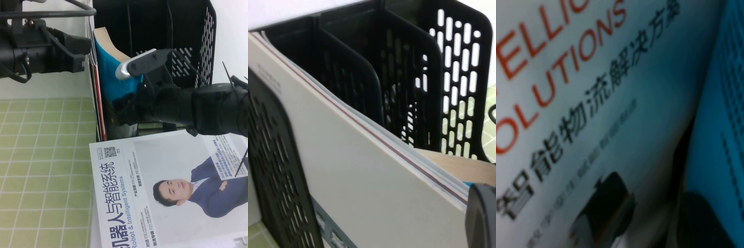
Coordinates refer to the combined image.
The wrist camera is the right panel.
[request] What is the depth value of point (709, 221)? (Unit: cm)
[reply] 9 centimetres
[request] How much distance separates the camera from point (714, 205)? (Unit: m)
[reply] 0.10 metres
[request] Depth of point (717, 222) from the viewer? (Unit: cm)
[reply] 9 centimetres
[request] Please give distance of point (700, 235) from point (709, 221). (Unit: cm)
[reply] 1 centimetre
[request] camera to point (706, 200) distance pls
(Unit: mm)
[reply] 106 millimetres
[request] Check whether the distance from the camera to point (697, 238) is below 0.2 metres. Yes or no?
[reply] yes
